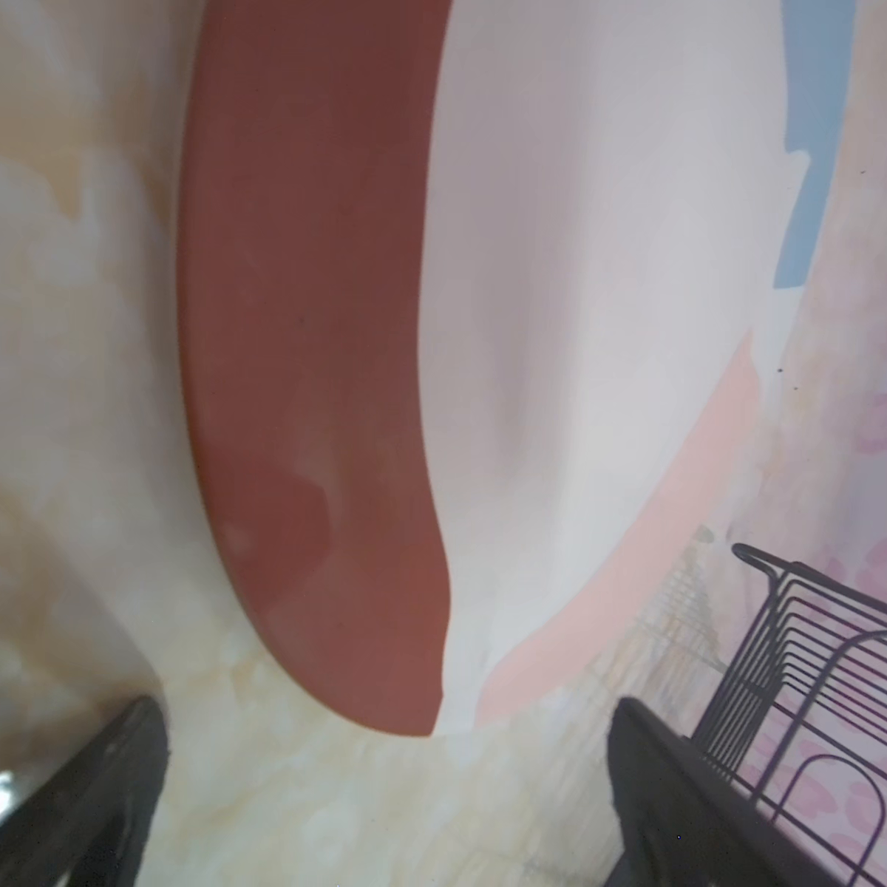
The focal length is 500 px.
What is the current distance between the fingertips and the pastel plate at pixel (x=574, y=307)? Roughly is fine. Tell me briefly.
Answer: From the end effector fingertips to the pastel plate at pixel (x=574, y=307) it is 10 centimetres.
